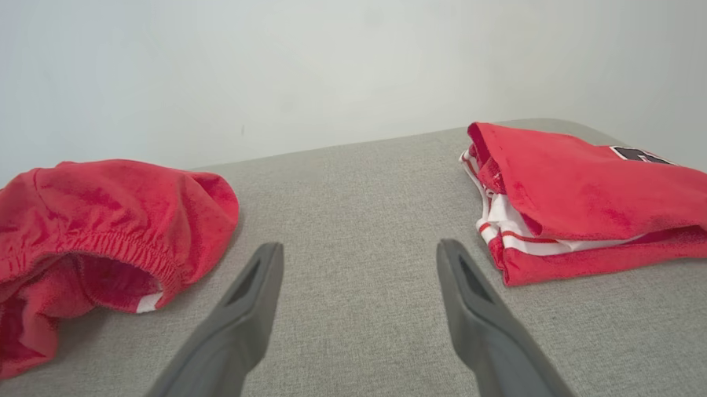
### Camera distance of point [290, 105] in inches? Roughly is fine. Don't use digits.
Twenty-six inches.

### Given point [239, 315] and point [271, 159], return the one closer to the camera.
Point [239, 315].

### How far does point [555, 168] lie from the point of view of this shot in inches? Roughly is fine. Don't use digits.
Eleven inches.

